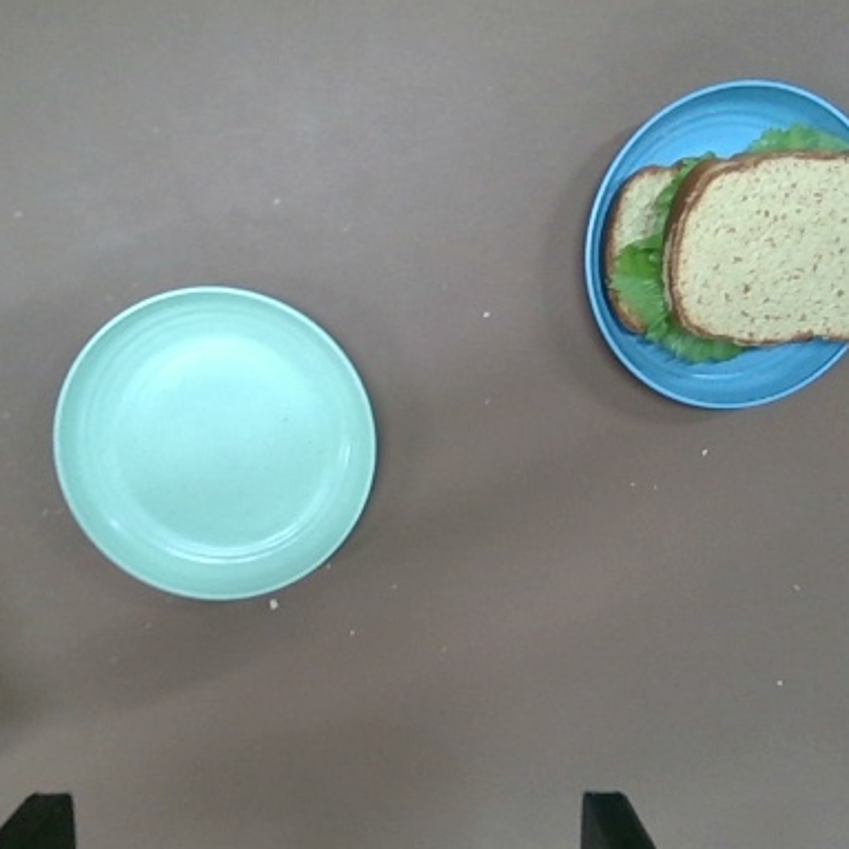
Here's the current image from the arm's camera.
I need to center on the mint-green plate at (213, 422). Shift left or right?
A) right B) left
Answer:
B
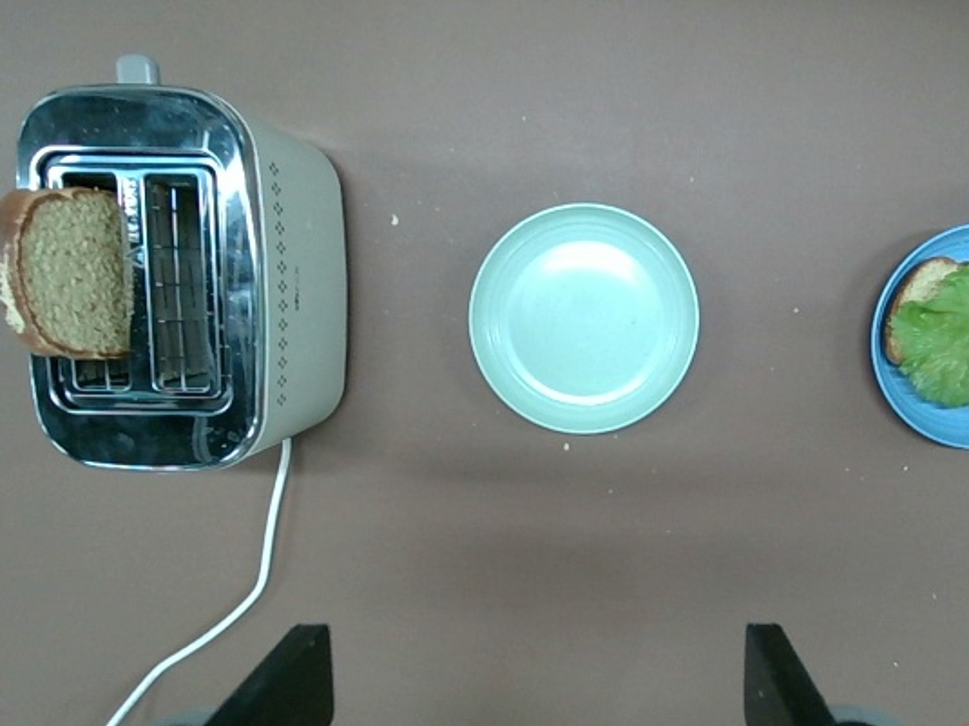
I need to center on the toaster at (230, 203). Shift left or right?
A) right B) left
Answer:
B
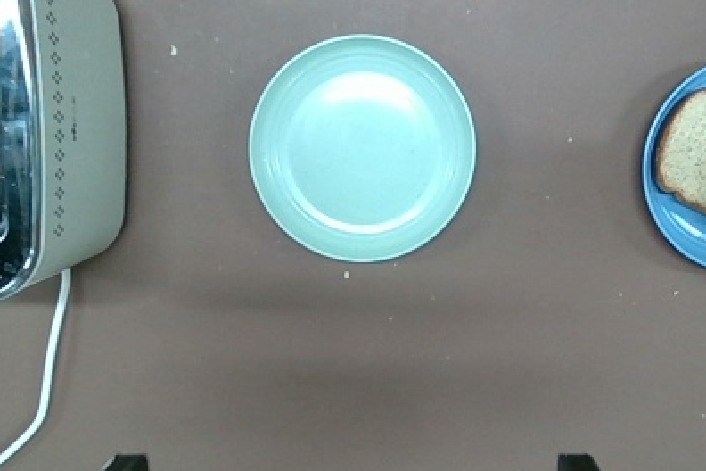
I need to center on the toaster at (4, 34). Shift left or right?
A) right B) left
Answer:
B
